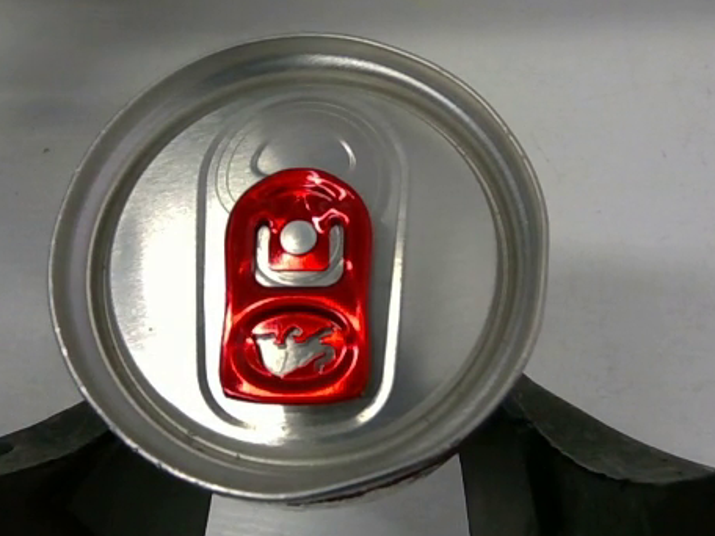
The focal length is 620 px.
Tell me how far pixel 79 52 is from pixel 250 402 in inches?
10.55

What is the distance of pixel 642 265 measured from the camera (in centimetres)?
23.0

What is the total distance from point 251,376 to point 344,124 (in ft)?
0.121

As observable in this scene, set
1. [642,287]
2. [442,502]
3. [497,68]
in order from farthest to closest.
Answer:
[497,68]
[642,287]
[442,502]

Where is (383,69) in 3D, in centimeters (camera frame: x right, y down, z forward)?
(0.4, -2.8, 8.7)

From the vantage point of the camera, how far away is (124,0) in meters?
0.298

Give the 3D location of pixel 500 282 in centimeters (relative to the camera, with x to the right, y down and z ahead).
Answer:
(1.9, 0.2, 8.1)

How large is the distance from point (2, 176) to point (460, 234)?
0.250m

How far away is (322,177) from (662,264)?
190mm

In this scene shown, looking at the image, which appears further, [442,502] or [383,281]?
[442,502]

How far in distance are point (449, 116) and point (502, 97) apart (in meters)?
0.191

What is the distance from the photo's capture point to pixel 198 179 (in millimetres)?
86

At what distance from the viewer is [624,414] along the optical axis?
0.211 metres

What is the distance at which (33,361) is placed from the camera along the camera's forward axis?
233 millimetres

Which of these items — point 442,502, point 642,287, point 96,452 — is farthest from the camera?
point 642,287

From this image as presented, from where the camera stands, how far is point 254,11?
0.290m

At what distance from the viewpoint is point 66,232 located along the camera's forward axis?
0.275ft

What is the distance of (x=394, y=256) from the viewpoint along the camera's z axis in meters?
0.083

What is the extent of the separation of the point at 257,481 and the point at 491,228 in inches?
1.74

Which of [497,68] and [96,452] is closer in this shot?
[96,452]

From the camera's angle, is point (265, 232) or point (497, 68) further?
point (497, 68)

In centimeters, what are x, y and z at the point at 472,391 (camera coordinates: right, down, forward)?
(1.5, 1.6, 7.8)

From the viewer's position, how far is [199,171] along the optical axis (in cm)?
8.7
